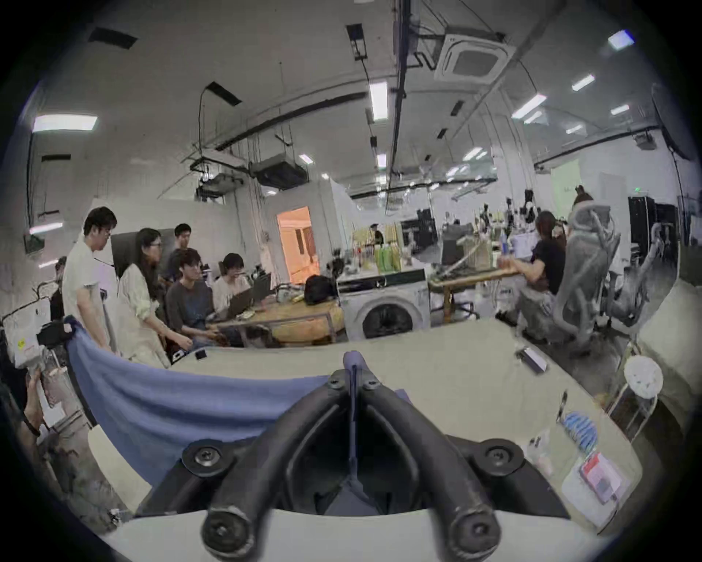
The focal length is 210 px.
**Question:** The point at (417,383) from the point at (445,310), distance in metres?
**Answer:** ~0.80 meters

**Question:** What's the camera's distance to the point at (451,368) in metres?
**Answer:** ~0.68 meters

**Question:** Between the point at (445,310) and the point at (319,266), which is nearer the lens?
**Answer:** the point at (445,310)

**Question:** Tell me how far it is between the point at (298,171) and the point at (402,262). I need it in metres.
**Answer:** ~5.23 meters

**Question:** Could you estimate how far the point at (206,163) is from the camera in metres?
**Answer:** ~3.95 meters

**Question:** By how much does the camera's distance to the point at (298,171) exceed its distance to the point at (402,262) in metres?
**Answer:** ~3.90 meters

